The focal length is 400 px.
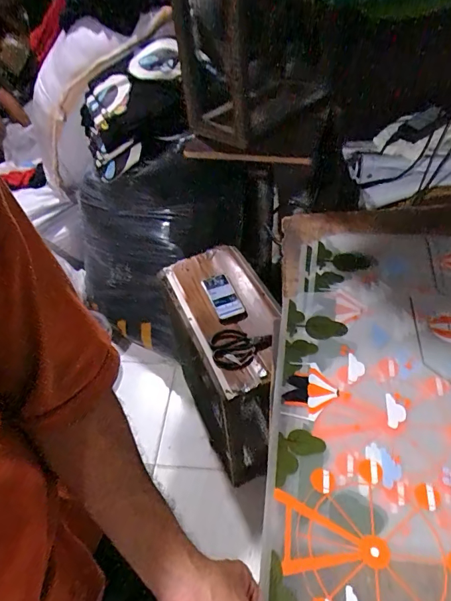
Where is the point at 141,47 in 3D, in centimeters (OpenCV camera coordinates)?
(-29.6, -89.3, 140.2)

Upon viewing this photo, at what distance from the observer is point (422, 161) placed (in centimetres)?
97.2

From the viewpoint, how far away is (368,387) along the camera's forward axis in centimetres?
63.8

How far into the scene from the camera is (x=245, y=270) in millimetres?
1128

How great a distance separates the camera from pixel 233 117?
1194 mm

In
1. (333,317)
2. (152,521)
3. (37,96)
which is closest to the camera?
(152,521)

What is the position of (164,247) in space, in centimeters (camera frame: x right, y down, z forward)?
(-21.6, -19.0, 141.5)

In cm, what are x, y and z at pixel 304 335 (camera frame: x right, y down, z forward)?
(14.2, 6.3, 71.0)

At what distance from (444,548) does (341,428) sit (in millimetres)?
182

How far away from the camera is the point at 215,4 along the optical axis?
1.272 m

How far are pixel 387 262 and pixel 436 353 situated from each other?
0.215 metres

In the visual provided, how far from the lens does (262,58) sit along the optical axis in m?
1.106

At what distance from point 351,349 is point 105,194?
41.36 inches

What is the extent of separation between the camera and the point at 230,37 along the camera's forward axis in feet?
3.966

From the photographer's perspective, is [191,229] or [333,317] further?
[191,229]

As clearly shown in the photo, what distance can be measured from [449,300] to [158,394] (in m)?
1.342

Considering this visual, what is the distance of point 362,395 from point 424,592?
25.3 centimetres

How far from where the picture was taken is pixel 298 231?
36.00 inches

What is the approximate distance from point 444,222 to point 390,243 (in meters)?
0.186

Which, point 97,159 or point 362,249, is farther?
point 97,159

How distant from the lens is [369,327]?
0.710 m

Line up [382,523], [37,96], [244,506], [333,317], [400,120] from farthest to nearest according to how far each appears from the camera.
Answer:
1. [37,96]
2. [244,506]
3. [400,120]
4. [333,317]
5. [382,523]
